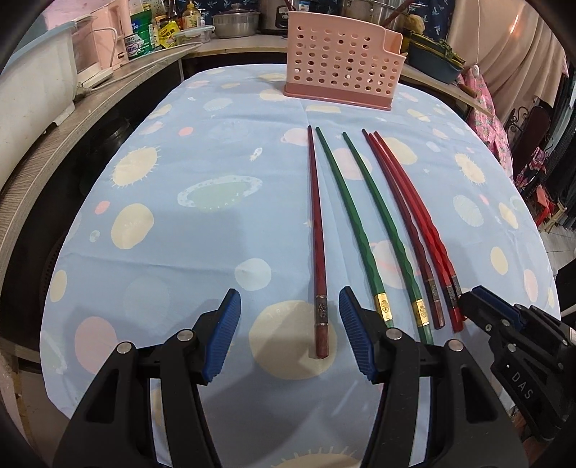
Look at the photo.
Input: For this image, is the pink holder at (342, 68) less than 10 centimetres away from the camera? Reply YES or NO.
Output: NO
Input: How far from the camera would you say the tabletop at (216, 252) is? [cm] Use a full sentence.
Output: The distance from the camera to the tabletop at (216, 252) is 15.3 centimetres.
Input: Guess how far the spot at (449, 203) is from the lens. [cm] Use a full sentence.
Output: The spot at (449, 203) is at a depth of 19.7 centimetres.
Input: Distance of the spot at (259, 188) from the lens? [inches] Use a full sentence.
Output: The distance between the lens and the spot at (259, 188) is 7.4 inches.
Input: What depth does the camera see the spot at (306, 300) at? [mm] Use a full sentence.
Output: The distance between the lens and the spot at (306, 300) is 139 millimetres.
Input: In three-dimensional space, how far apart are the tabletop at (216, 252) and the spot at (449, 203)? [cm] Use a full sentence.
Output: A string stretched from the tabletop at (216, 252) to the spot at (449, 203) would measure 23.9 centimetres.
